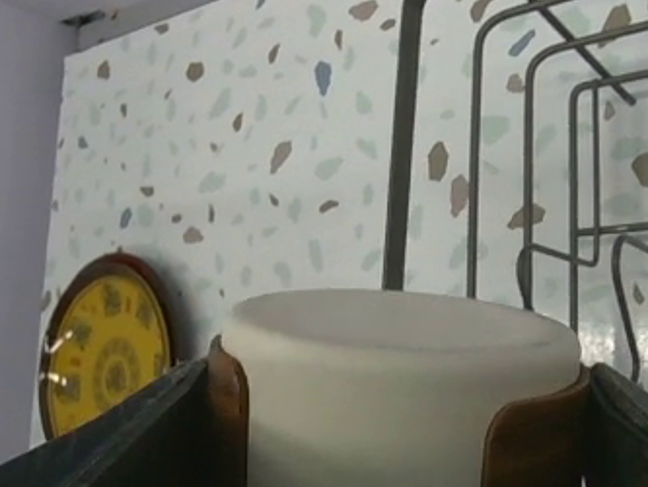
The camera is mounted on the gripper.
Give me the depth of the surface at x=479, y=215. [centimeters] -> Its depth is about 36.8 centimeters.
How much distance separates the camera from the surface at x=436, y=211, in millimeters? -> Roughly 386 millimeters from the viewpoint.
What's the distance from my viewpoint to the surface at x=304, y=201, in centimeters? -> Looks like 45.1 centimeters.
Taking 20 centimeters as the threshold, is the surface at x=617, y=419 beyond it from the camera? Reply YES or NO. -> NO
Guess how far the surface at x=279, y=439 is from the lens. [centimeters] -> Around 11.0 centimeters.
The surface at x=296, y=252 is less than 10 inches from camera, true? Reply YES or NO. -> NO
